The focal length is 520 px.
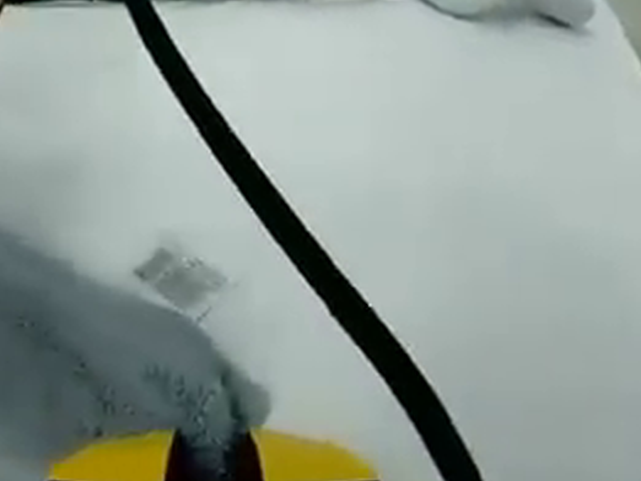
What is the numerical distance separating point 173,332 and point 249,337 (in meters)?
0.022

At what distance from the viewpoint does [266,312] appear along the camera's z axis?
154 millimetres

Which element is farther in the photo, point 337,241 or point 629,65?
point 629,65

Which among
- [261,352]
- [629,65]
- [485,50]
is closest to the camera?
[261,352]

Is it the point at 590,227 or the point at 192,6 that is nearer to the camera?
the point at 590,227

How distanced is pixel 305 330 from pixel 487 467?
6.8 centimetres

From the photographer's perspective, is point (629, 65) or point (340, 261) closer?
point (340, 261)

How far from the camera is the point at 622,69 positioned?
294 millimetres

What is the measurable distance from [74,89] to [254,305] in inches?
5.20

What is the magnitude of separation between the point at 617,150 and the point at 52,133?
0.873ft

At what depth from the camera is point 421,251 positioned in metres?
0.177

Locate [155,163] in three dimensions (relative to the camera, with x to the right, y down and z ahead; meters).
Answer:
(-0.060, -0.028, 0.184)

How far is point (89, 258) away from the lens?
0.154 meters

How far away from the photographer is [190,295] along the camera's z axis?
6.02 inches

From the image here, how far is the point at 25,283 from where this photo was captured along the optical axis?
0.141 metres

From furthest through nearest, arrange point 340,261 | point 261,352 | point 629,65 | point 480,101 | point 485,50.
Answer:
point 629,65
point 485,50
point 480,101
point 340,261
point 261,352

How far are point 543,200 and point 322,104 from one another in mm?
103

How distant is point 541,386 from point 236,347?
96 mm

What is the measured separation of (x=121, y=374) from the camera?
125 mm

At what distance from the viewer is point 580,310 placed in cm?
17.1

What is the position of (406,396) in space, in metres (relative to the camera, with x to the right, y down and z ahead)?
(0.025, 0.043, 0.139)

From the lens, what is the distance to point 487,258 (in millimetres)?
179

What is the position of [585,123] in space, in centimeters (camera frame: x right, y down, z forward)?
(14.1, -5.7, 24.4)
